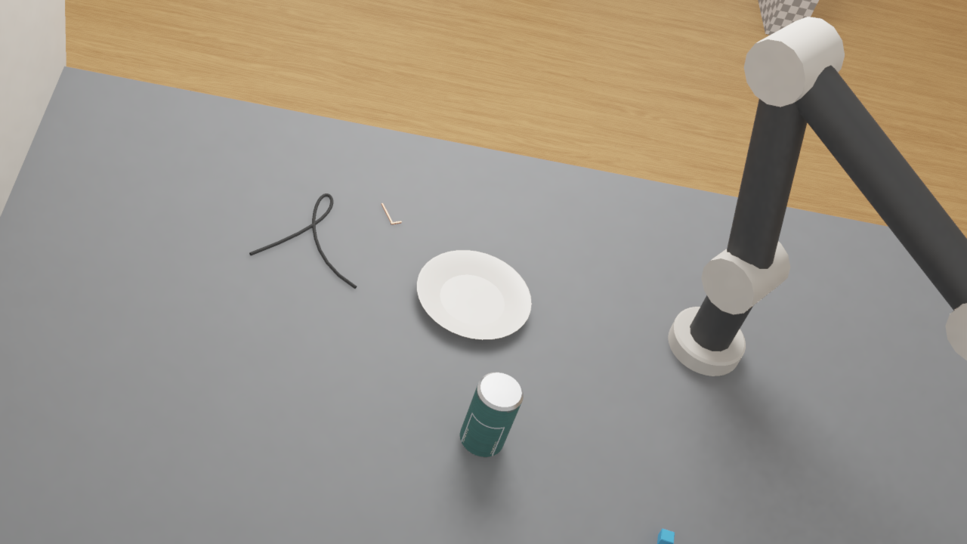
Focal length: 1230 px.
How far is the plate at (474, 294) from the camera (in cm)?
196.8
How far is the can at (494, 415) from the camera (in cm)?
171.1
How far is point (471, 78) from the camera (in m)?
3.664
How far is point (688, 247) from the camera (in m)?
2.163
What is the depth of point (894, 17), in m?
4.472
